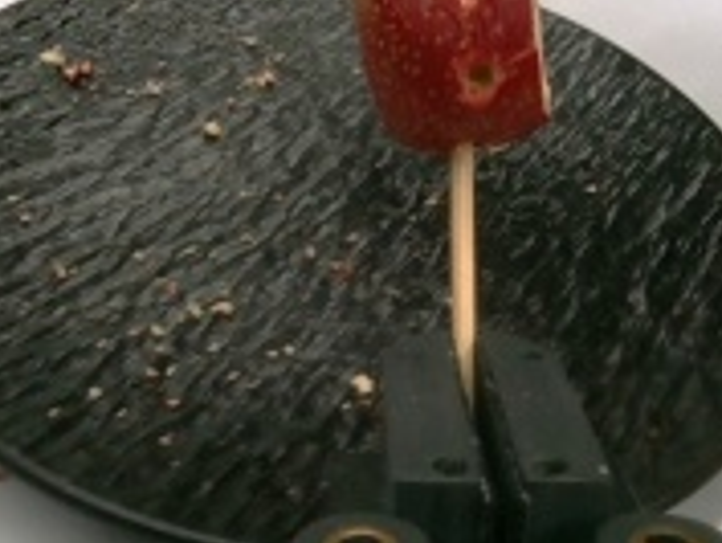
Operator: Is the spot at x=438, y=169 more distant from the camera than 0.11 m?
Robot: yes
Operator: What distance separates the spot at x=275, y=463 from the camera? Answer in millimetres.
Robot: 154 mm
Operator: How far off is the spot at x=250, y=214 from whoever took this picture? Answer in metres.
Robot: 0.21 m
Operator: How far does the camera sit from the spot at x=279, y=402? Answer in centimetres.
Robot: 17 cm
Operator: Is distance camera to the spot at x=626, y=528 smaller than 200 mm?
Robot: yes
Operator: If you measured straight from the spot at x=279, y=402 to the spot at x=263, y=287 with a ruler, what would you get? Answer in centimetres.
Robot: 3 cm
